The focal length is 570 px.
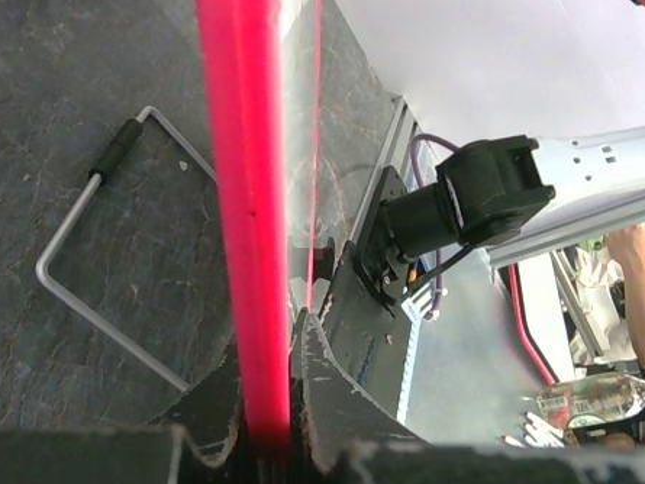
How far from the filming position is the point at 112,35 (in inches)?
13.11

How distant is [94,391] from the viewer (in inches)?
9.49

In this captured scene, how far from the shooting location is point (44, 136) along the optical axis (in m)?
0.265

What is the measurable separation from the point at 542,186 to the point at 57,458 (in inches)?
19.90

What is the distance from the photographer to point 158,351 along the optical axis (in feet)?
0.919

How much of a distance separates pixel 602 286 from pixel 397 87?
0.953 metres

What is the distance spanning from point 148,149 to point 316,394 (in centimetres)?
26.7

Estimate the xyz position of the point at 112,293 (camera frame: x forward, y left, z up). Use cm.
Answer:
(26.7, 10.2, -2.5)

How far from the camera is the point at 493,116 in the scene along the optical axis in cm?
80.0

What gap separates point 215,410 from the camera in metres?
0.083

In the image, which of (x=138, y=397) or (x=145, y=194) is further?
(x=145, y=194)

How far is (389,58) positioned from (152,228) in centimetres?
55.9

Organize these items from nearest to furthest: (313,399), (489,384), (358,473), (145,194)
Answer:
(358,473) < (313,399) < (145,194) < (489,384)

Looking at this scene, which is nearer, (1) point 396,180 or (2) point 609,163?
(2) point 609,163

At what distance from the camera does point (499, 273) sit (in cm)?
94.9

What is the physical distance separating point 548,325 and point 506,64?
0.506 metres

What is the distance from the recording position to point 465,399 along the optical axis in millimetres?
622

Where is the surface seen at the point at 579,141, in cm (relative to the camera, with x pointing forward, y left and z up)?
(51.8, -22.6, 8.9)

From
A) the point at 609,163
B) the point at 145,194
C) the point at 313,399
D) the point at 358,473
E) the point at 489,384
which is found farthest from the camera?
the point at 489,384

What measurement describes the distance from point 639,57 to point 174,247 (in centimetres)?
66.3

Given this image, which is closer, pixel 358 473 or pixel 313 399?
pixel 358 473

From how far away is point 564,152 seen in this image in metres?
0.508

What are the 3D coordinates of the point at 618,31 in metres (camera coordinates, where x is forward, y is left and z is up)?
(0.711, -0.355, 0.254)
